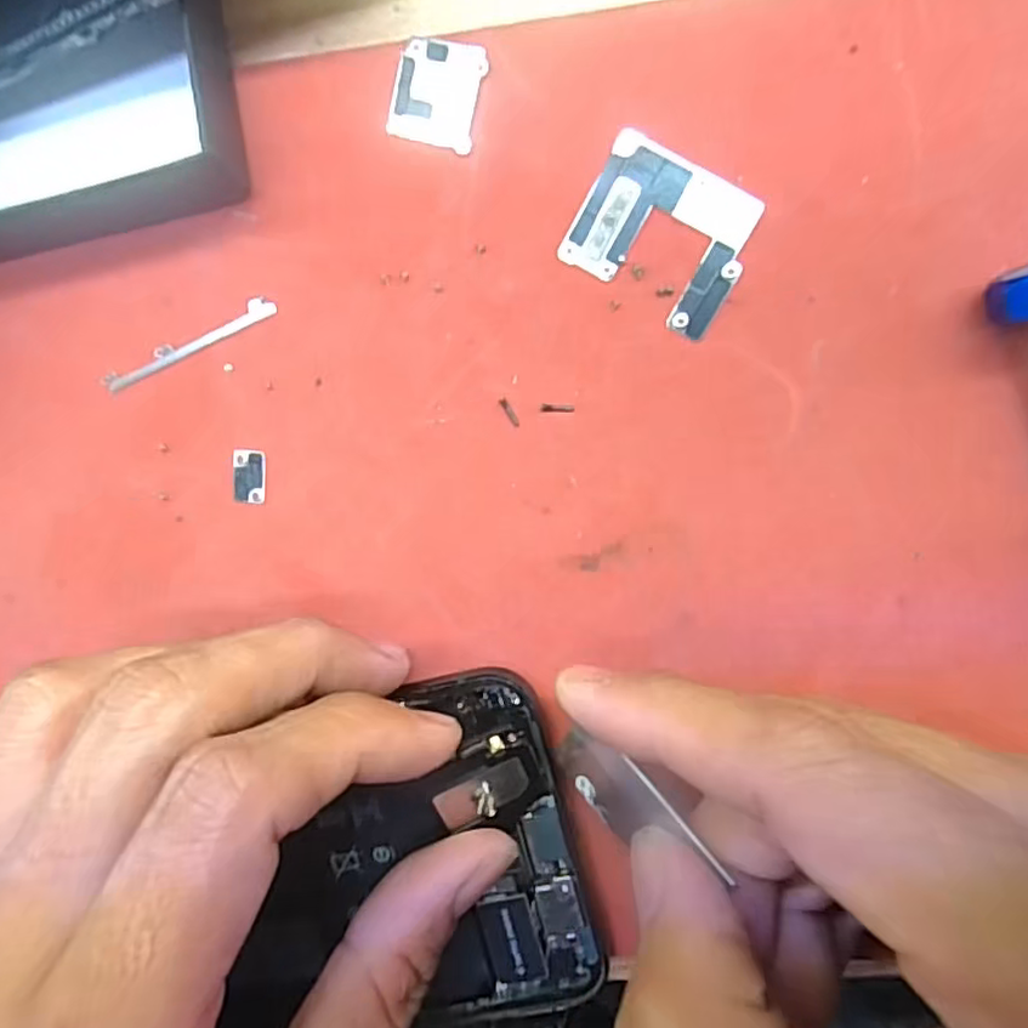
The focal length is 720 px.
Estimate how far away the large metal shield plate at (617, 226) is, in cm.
13.9
